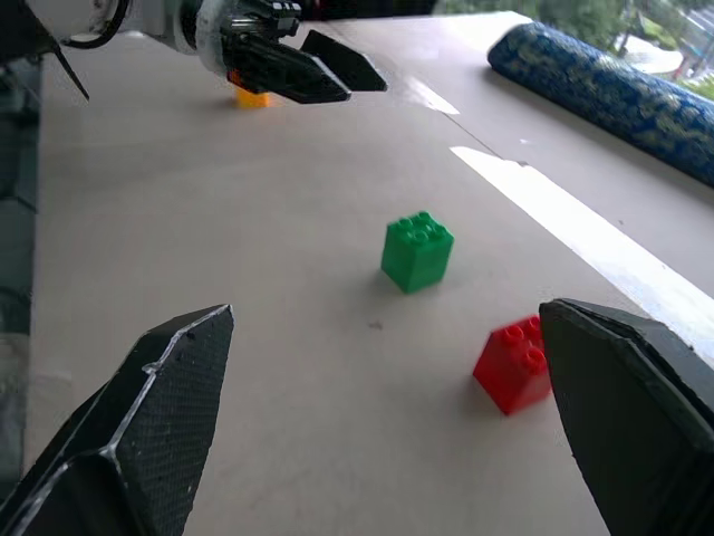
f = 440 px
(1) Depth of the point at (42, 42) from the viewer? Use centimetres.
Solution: I'd say 27 centimetres.
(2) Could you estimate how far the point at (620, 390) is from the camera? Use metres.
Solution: The depth is 0.07 metres.
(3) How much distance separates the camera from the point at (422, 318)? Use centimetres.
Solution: About 26 centimetres from the camera.
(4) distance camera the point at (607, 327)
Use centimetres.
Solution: The camera is 8 centimetres from the point at (607, 327).
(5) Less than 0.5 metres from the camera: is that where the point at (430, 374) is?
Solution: Yes.
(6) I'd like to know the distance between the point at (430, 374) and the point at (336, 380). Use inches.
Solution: Approximately 2 inches.
